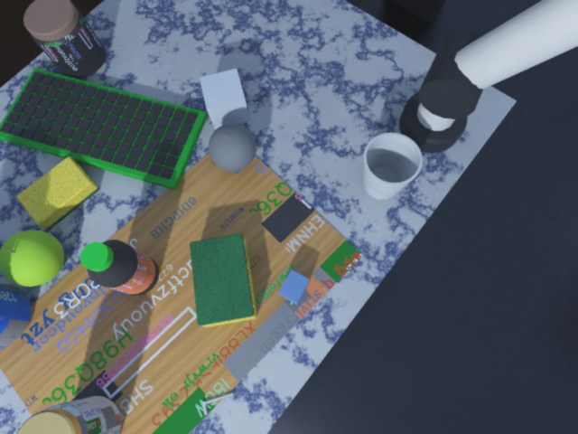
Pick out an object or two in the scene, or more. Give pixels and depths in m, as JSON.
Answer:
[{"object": "ball", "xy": [232, 147], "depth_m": 0.525}, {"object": "block", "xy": [224, 99], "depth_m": 0.560}, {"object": "sponge", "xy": [222, 280], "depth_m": 0.494}, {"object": "jar", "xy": [65, 37], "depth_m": 0.573}]

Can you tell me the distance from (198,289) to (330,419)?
33.01 inches

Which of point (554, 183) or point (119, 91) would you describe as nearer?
point (119, 91)

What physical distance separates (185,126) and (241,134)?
11.1 centimetres

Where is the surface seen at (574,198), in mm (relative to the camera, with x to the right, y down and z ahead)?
(946, -61, 1309)

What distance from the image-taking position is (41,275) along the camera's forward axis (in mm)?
502

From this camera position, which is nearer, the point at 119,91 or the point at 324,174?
the point at 324,174

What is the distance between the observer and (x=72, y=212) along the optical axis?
0.57m

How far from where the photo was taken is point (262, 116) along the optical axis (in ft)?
2.01

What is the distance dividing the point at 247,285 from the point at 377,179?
208mm

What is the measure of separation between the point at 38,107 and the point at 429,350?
113.8cm

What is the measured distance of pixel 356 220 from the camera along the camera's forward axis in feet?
1.82

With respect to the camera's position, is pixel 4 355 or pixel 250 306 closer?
pixel 250 306

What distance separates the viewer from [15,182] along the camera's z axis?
1.950 feet

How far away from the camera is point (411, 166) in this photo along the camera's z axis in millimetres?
520

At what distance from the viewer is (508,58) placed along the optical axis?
39.9cm

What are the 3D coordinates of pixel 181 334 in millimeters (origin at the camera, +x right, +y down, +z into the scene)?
(-140, 153, 514)

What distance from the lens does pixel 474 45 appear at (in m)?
0.43
